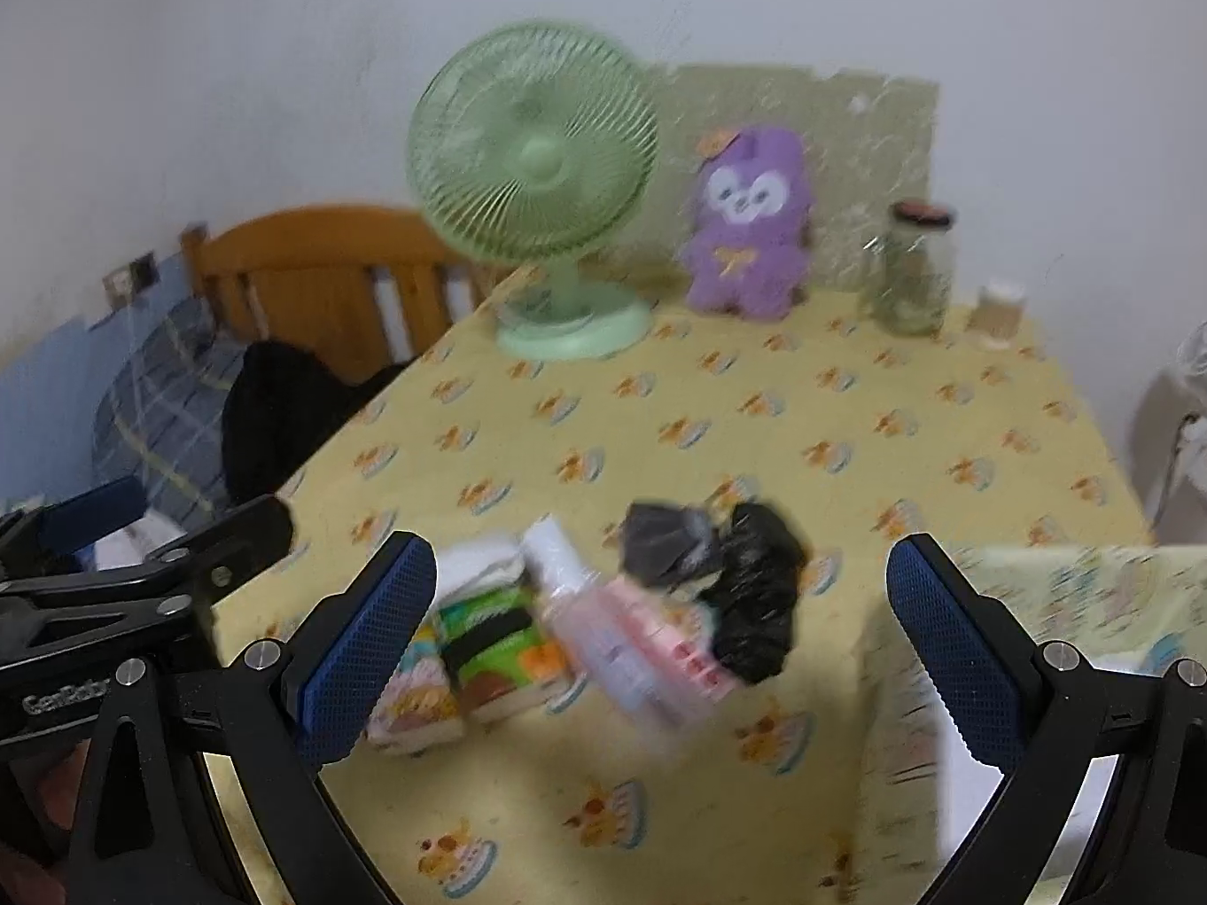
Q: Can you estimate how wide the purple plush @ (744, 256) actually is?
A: 11.9 cm
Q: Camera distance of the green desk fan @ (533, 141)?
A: Maybe 38.5 cm.
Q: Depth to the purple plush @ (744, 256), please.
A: Estimated at 57.0 cm.
